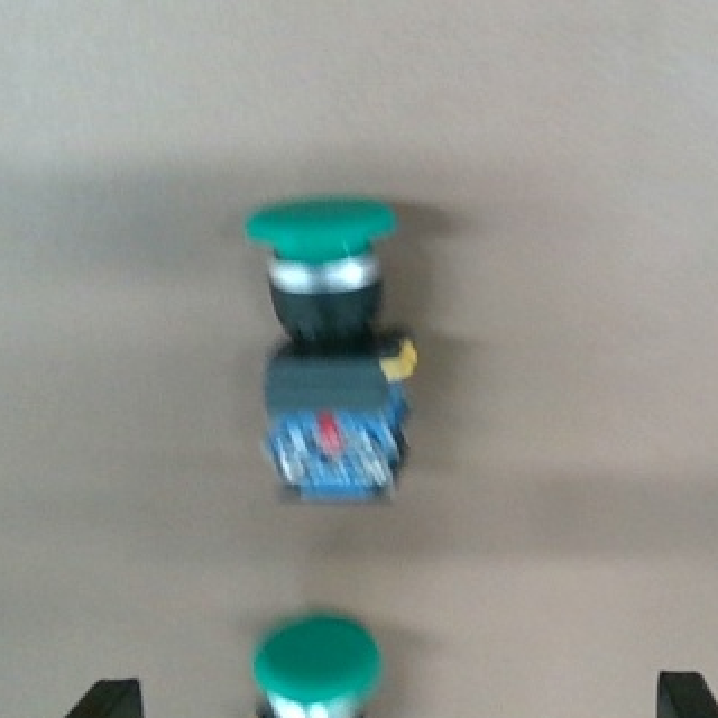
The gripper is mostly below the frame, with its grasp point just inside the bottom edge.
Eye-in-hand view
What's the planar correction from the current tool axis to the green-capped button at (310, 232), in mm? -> 26 mm left; 90 mm up
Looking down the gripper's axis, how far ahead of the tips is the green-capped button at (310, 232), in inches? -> 2.2 in
